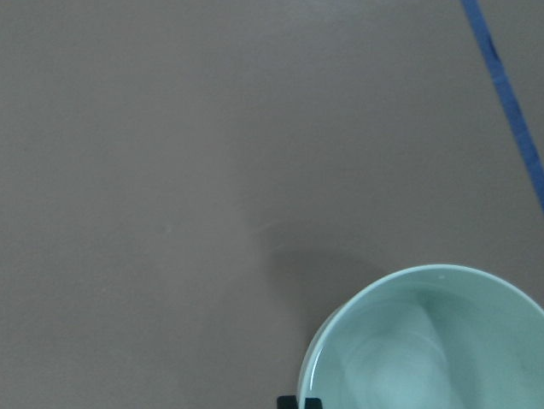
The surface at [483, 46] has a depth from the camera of 0.227 metres.
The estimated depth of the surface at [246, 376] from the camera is 0.191 metres.
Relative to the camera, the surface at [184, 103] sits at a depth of 0.202 metres.
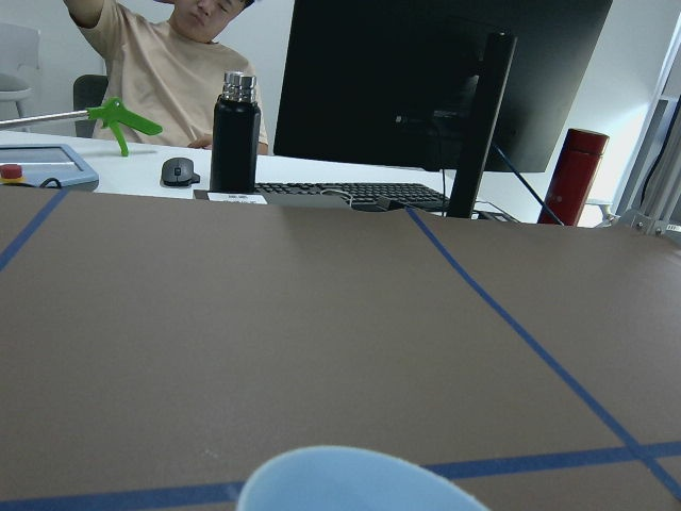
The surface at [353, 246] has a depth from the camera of 0.515 metres.
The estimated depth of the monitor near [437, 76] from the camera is 0.708 metres.
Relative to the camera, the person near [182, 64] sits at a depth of 1.420 metres.
